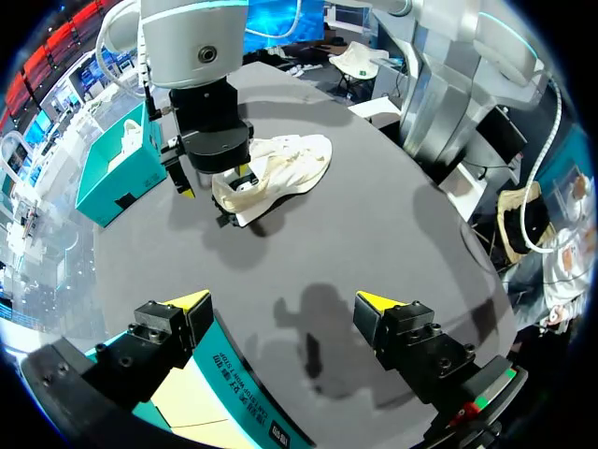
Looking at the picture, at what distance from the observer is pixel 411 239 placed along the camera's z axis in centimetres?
37.3

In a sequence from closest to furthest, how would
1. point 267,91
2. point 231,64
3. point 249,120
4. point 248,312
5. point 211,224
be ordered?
point 231,64, point 248,312, point 211,224, point 249,120, point 267,91

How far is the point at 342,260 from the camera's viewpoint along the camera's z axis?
365 millimetres

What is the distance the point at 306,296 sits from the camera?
34.1cm

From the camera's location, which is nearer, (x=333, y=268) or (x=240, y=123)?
(x=240, y=123)

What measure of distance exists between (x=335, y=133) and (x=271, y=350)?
0.55 metres

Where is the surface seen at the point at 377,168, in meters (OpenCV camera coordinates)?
(0.211, -0.138, 0.453)

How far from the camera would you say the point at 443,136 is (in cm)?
56.4

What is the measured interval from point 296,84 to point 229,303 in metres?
0.79

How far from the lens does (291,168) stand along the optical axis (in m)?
0.37

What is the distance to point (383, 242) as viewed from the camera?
0.37 m

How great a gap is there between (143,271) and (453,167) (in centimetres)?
129.4

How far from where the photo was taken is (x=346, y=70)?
1505 mm

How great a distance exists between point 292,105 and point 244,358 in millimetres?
711

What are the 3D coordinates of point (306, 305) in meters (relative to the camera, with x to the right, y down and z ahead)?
(0.024, 0.146, 0.334)

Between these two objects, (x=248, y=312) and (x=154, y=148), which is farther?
(x=154, y=148)

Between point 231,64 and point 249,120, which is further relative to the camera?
point 249,120

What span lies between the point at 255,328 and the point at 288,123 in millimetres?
535

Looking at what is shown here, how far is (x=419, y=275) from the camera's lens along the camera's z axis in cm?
34.0

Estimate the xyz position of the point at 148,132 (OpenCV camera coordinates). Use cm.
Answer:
(-43.1, -27.2, 42.5)

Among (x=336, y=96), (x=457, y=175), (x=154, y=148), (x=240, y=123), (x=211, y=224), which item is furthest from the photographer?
(x=336, y=96)

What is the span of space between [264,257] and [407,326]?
1.078 feet

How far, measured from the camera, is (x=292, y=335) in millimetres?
312
